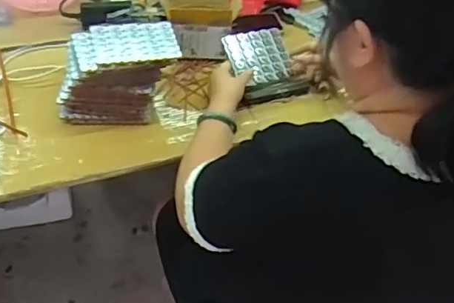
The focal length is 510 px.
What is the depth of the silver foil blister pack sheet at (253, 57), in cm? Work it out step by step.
Edges: (229, 62), (288, 53)
Physical span ≈ 12.1 cm
Apparent span = sqrt((288 - 229)^2 + (62 - 53)^2) = 60 px
Depth = focal length * physical span / apparent span = 510 * 12.1 / 60 = 102.8 cm
